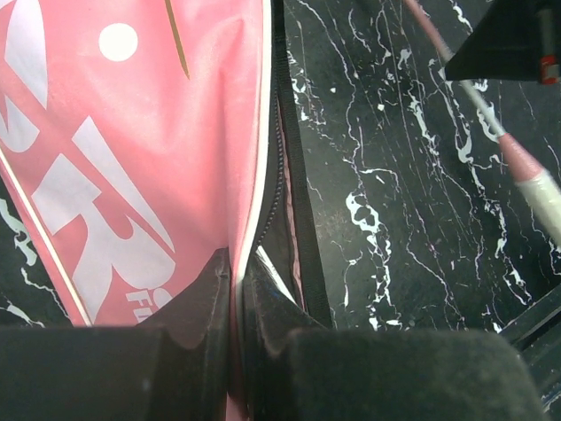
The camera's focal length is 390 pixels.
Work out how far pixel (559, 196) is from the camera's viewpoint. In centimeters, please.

37.1

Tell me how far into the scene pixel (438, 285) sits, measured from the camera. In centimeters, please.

37.9

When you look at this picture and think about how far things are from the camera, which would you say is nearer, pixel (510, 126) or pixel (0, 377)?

pixel (0, 377)

